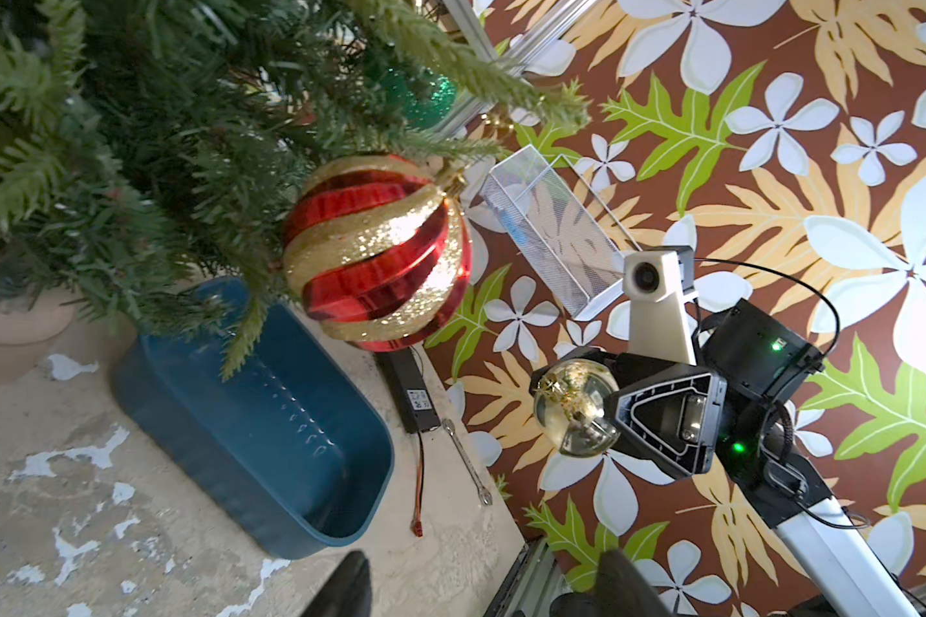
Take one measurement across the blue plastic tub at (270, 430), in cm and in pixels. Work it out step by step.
True span ≈ 16.6 cm
Edge pixels: (200, 487), (330, 356)
Apparent span = √((330 - 200)² + (487 - 356)²) = 185 px
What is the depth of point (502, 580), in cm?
63.5
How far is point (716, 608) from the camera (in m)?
0.71
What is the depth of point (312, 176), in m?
0.16
